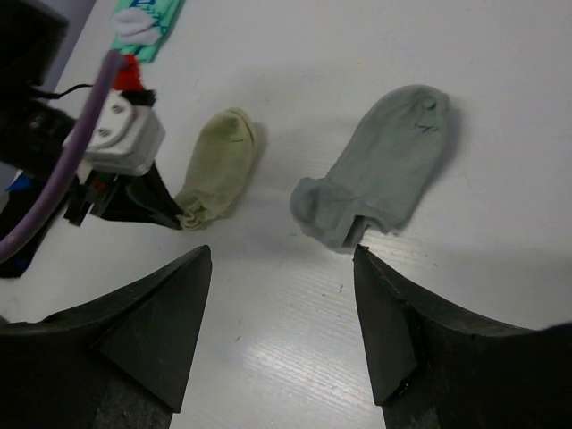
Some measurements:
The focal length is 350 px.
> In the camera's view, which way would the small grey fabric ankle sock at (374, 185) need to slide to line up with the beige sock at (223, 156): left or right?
Left
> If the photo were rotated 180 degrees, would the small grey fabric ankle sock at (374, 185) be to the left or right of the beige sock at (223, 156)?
Left
